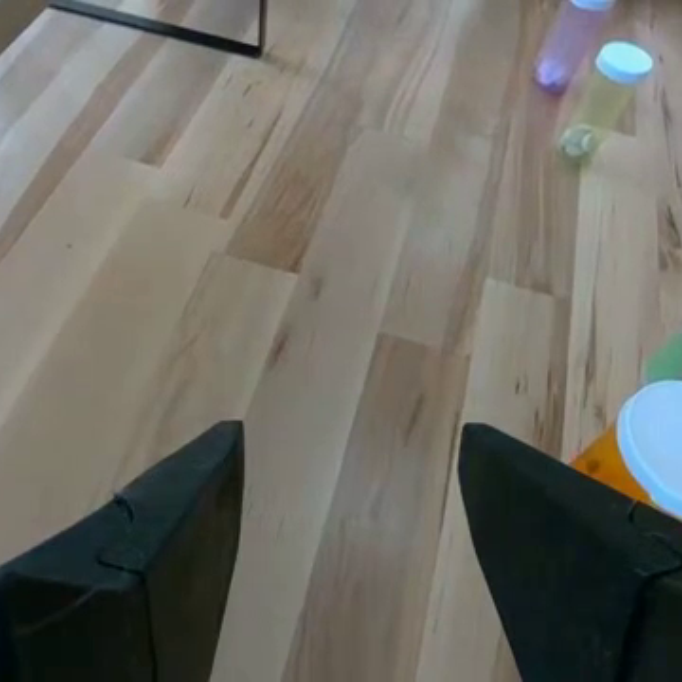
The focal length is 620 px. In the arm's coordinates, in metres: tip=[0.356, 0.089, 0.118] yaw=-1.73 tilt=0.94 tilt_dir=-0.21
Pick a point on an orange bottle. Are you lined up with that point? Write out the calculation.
Orange bottle: at (673, 455)
Going straight down, the gripper lands at: (311, 604)
Offset right in the image ≈ 0.107 m
Offset up in the image ≈ 0.031 m
Image right, in the arm's axes = (cos(yaw), sin(yaw)) = (cos(-1.73), sin(-1.73)) = (-0.159, -0.987)
Image up, in the arm's axes = (-sin(yaw), cos(yaw)) = (0.987, -0.159)
Move = offset right × image right + offset up × image up = 0.107 × (-0.159, -0.987) + 0.031 × (0.987, -0.159) = (0.014, -0.111) m
New position = tip + move = (0.356, 0.089) + (0.014, -0.111) = (0.370, -0.022) m
Length of the move = √(0.014² + (-0.111)²) = 0.112 m
Lined up (within 0.02 m)? 0.112 ≥ 0.02, so no
